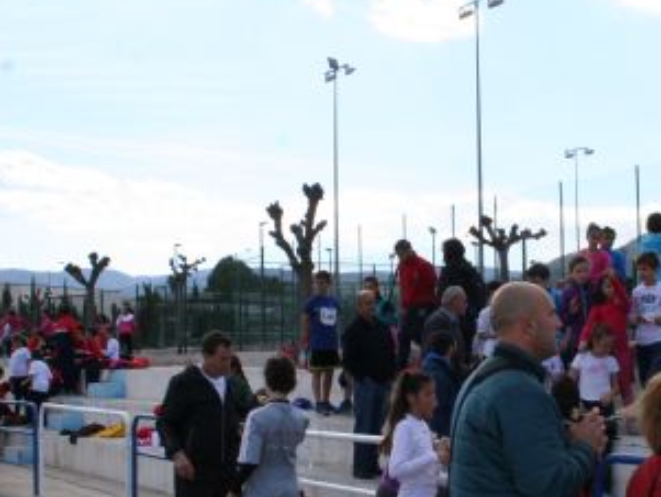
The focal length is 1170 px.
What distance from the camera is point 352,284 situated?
2857cm

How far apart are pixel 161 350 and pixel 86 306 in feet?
19.1

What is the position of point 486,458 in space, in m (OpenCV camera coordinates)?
(0.50, 0.67, 3.69)

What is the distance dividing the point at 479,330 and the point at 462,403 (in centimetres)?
754

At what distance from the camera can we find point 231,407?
322 inches

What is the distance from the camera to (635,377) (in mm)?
13149

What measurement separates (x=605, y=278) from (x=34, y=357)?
14.2 meters

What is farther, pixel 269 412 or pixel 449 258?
pixel 449 258

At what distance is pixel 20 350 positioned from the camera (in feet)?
72.6

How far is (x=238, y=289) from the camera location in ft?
99.2

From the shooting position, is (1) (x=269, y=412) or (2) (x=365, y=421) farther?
(2) (x=365, y=421)

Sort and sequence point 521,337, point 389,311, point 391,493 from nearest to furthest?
1. point 521,337
2. point 391,493
3. point 389,311

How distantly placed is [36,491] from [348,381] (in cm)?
424

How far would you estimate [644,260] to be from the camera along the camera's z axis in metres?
11.5

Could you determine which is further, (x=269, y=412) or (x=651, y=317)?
(x=651, y=317)

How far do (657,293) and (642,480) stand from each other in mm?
8306

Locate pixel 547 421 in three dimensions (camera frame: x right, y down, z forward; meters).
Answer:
(0.68, 0.54, 3.61)

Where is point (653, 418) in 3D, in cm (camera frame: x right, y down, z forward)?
(100, 53, 354)

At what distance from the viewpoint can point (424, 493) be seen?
6.68 metres

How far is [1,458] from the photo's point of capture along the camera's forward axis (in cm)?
2056

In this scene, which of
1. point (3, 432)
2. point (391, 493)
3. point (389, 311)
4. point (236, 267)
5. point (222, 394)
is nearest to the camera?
point (391, 493)

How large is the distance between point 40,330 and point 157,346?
8723mm

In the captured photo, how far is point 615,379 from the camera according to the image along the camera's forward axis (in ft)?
34.7
